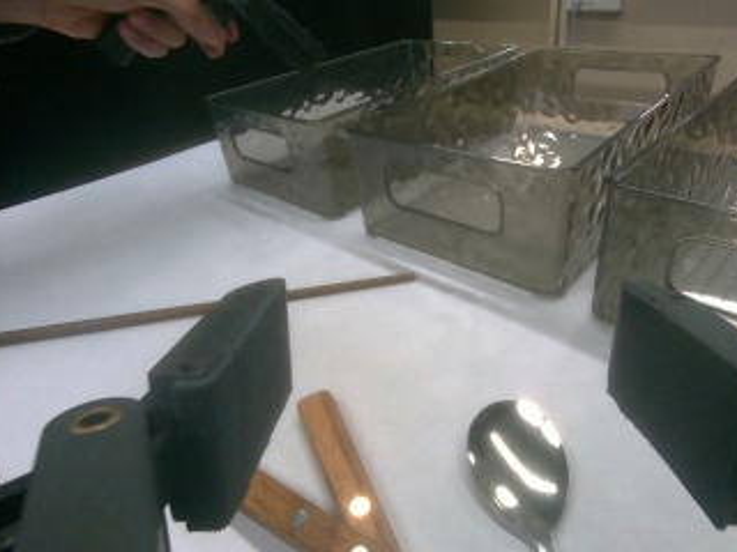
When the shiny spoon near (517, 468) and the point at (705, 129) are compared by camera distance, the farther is the point at (705, 129).
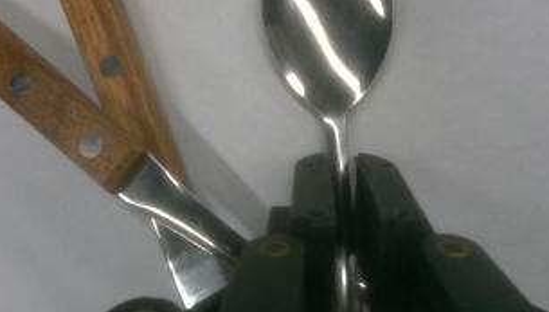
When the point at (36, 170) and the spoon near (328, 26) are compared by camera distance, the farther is the point at (36, 170).
